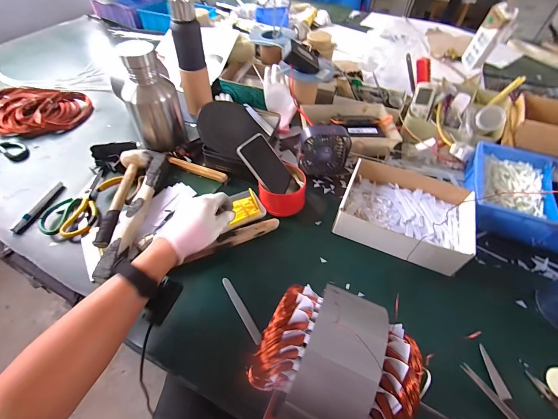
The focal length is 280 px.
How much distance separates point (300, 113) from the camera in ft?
2.601

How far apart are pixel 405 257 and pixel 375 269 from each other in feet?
0.195

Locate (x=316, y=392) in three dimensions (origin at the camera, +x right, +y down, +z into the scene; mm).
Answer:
(35, 173, 264)

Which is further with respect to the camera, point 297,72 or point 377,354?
point 297,72

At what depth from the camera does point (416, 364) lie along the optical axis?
0.282 meters

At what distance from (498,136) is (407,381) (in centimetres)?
73.7

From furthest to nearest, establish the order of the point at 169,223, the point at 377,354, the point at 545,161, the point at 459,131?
1. the point at 459,131
2. the point at 545,161
3. the point at 169,223
4. the point at 377,354

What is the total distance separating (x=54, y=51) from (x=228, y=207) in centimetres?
141.7

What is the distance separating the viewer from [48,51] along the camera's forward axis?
1.240 meters

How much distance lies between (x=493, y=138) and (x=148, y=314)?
0.904 metres

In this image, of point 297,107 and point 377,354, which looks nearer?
point 377,354

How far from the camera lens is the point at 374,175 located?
685 millimetres

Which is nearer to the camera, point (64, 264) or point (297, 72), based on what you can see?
point (64, 264)

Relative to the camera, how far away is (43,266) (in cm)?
50.7

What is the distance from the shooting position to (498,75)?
115.2 cm

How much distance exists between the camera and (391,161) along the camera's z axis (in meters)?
0.770

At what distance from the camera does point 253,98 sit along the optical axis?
870mm

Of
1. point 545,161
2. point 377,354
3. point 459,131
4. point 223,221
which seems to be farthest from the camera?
point 459,131

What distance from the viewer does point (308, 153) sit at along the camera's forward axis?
706 millimetres

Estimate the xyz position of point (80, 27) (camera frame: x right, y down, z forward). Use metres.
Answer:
(-1.004, -0.921, 1.373)

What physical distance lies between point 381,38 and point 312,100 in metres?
0.352

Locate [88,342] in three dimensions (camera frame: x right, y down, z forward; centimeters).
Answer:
(-22.9, 16.0, 32.5)

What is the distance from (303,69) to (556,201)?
64.4 cm
